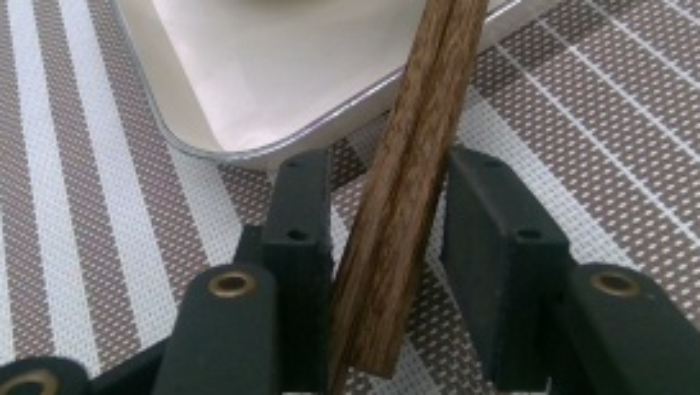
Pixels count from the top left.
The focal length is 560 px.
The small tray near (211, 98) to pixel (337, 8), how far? roughly 5 centimetres
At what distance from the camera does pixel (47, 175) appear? roughly 17 centimetres
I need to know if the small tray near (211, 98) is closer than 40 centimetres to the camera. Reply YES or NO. YES
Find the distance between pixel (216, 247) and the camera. roughly 14 centimetres
